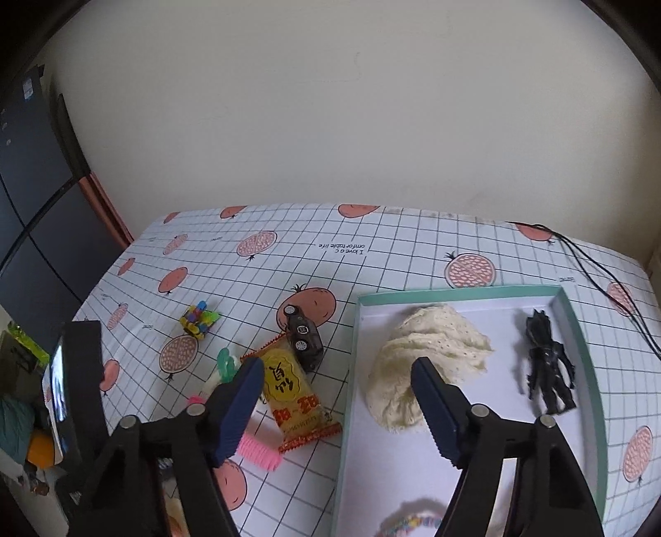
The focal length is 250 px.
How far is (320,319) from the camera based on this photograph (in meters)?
0.272

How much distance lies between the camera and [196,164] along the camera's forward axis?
1.803 feet

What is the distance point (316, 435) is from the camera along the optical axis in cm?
18.3

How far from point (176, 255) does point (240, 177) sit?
9.09 inches

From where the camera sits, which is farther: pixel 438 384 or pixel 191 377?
pixel 191 377

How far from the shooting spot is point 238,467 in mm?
179

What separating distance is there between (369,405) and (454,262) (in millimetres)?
198

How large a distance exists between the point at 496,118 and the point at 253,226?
44.8cm

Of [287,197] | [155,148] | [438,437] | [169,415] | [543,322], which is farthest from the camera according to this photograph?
[155,148]

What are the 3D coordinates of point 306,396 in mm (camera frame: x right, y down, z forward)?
(-23, 85, 191)

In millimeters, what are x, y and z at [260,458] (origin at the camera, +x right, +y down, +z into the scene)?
(-58, 132, 163)

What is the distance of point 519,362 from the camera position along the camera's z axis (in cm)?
18.4

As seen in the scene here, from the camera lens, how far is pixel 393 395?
0.188m

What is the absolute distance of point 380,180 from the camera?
0.401 meters

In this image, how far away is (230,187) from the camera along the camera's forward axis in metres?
0.558

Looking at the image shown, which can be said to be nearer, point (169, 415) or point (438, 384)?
point (438, 384)

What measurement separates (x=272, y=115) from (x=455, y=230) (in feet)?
1.245

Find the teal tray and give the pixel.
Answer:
[578,330]
